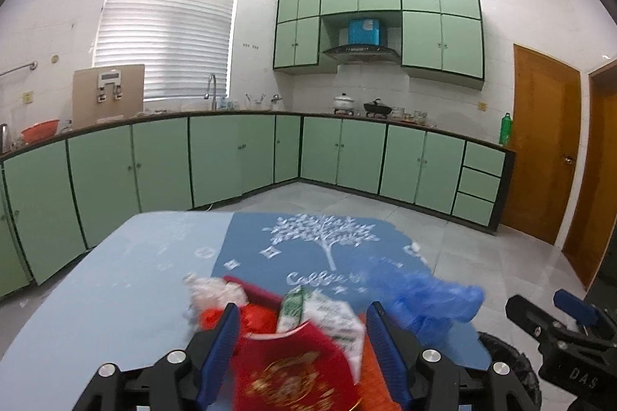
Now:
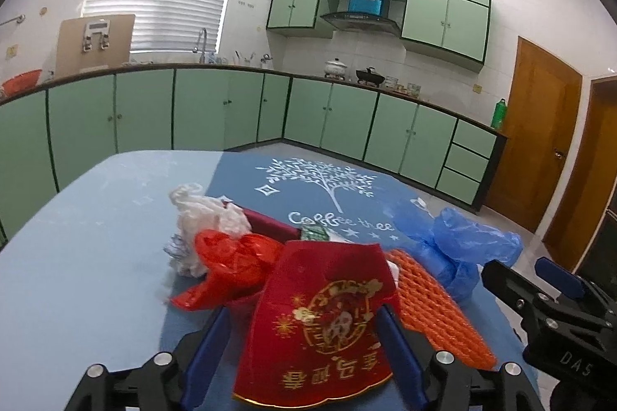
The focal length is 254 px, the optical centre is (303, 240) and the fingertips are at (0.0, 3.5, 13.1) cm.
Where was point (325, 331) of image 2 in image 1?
[278, 392]
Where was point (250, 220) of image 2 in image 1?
[247, 293]
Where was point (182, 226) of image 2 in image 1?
[193, 302]
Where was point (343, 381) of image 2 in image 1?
out of view
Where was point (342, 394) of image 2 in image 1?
out of view
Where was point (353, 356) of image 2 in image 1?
[309, 403]
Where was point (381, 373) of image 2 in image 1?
[340, 409]
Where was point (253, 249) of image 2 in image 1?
[246, 319]
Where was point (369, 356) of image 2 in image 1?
[323, 401]
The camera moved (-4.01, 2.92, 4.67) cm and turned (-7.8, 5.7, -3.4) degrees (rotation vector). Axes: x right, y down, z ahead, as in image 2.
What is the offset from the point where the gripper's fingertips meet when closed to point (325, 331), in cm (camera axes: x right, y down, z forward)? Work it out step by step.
Same point in image 1: (278, 392)
Lens distortion: too large to triangulate
Depth by eye ≈ 10.5 cm
Right of the camera ≈ 1.0 cm
Down from the camera ≈ 4.0 cm
From the fingertips = (right, down, depth) - fingertips = (1.0, 4.0, 10.5) - (0.0, 3.5, 13.1) = (1.0, 0.5, -2.6) cm
If I closed now, would that point be between the fingertips? maybe
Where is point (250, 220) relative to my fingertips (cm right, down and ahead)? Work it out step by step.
Same point in image 1: (247, 293)
Lens distortion: too large to triangulate
Depth by eye ≈ 18.8 cm
Right of the camera = (x - centre x) * depth / focal length = (250 - 303) * 18.8 / 254 = -3.9 cm
Down from the camera = (y - centre y) * depth / focal length = (220 - 240) * 18.8 / 254 = -1.5 cm
From the fingertips = (right, down, depth) - fingertips = (-3.9, -1.5, 18.8) - (0.0, 3.5, 13.1) = (-3.9, -5.0, 5.7) cm
If I closed now, would that point be between the fingertips? no
